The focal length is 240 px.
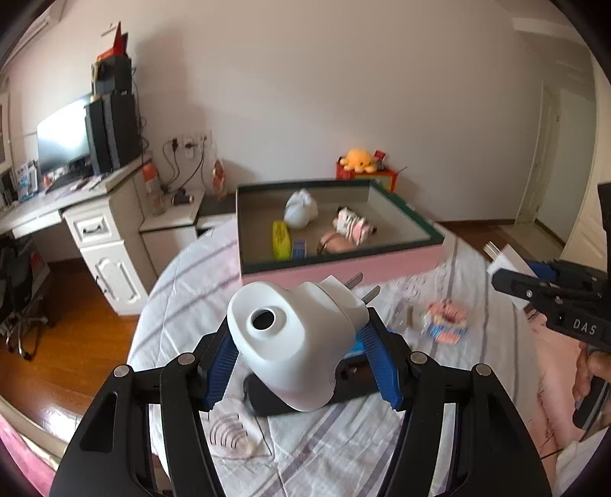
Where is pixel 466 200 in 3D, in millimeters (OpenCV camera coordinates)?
(1574, -480, 1774)

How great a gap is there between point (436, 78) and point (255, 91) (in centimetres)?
124.7

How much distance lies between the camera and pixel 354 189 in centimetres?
47.0

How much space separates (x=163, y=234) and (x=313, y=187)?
85.2 cm

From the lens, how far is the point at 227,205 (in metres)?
1.176

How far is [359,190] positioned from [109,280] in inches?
45.30

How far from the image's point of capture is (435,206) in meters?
1.736

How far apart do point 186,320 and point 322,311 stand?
8.26 inches

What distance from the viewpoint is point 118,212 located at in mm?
744

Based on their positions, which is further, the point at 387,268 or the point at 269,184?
the point at 269,184

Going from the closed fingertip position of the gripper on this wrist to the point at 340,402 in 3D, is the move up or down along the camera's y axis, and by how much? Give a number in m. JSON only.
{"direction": "down", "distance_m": 0.095}

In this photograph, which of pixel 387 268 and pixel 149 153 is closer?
pixel 387 268

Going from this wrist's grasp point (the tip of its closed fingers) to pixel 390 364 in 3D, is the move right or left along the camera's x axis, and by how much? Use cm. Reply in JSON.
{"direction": "right", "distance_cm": 3.1}

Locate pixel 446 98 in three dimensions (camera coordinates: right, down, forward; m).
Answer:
(1.072, -1.115, 1.194)

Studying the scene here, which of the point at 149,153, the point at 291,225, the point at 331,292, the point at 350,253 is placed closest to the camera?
the point at 331,292

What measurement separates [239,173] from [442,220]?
174.7 cm

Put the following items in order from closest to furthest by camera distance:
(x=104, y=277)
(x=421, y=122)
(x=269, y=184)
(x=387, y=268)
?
(x=387, y=268), (x=269, y=184), (x=104, y=277), (x=421, y=122)

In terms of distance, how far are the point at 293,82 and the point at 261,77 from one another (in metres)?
0.176

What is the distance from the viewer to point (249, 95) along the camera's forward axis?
1032 mm

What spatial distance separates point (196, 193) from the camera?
1225 millimetres

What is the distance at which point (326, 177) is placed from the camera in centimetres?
140.7

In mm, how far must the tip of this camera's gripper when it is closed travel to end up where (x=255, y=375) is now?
99

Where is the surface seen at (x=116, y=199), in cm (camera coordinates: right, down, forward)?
(-73.9, -20.9, 72.2)

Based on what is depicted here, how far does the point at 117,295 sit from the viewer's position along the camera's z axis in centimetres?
92.6

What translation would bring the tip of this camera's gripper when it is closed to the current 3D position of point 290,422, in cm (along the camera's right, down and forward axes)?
(-0.7, 10.5, 2.5)

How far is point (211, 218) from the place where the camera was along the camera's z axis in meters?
1.070

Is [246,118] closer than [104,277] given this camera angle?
No
